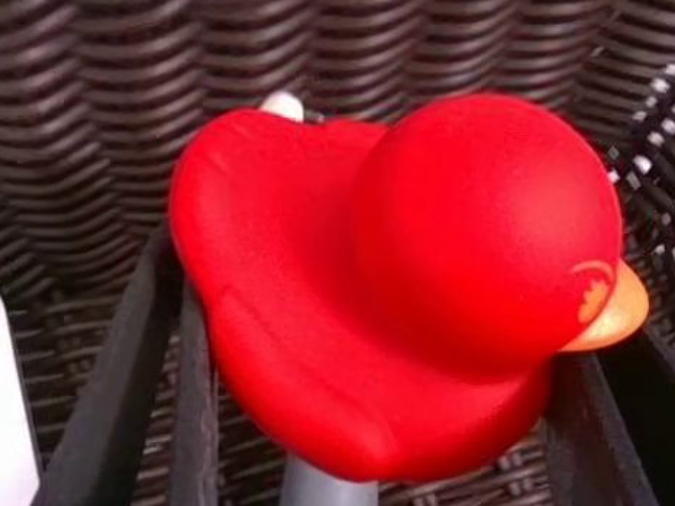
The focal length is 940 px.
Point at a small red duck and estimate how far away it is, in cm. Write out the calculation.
Location: (401, 251)
Edge pixels: (212, 339), (616, 199)
Span in the image = sqrt((616 - 212)^2 + (339 - 199)^2) = 428 px
Actual span: about 4.3 cm
Distance = focal length * actual span / span in the image = 940 * 4.3 / 428 = 9.4 cm
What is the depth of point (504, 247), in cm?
8.5
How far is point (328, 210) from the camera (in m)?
0.103
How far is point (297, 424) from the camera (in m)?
0.096
